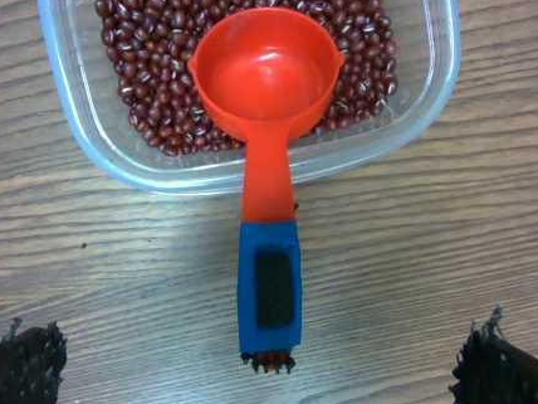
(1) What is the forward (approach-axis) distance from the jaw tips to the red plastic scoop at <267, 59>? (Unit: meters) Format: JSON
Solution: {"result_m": 0.139}
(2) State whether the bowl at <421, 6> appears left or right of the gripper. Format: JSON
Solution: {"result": "right"}
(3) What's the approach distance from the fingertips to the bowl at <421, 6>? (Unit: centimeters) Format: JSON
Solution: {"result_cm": 11.8}
